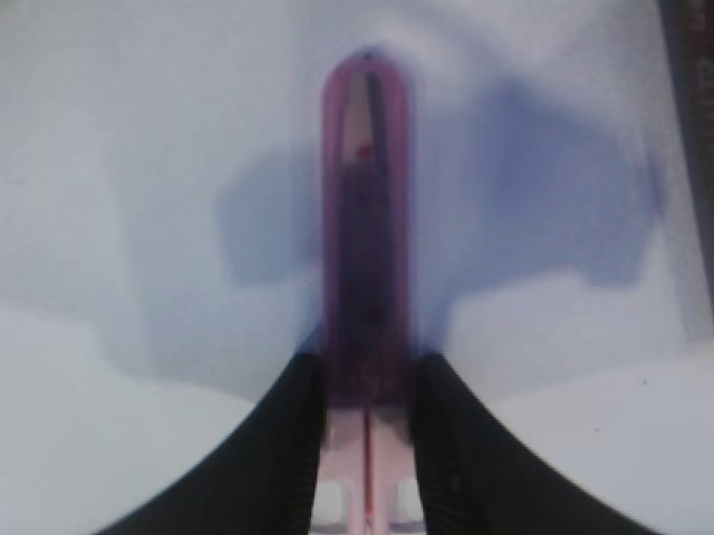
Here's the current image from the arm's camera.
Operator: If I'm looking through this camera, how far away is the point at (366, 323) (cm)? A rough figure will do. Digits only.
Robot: 11
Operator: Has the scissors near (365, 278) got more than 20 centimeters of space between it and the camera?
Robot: No
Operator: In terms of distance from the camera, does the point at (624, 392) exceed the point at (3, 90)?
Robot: Yes
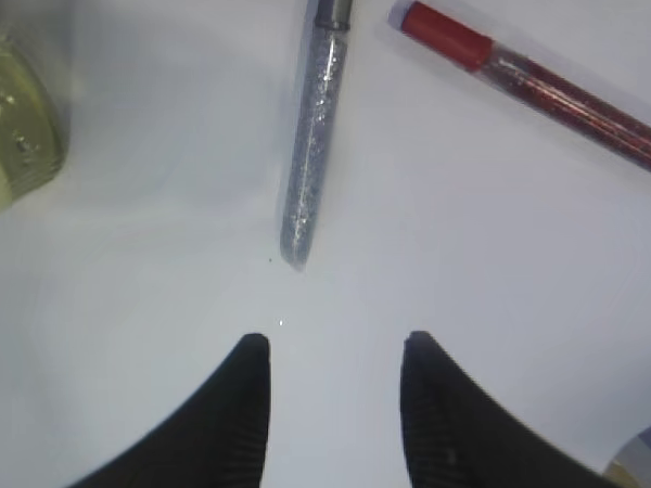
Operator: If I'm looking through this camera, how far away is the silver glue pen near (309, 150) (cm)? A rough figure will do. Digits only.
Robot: 21
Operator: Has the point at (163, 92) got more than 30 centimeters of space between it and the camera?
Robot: No
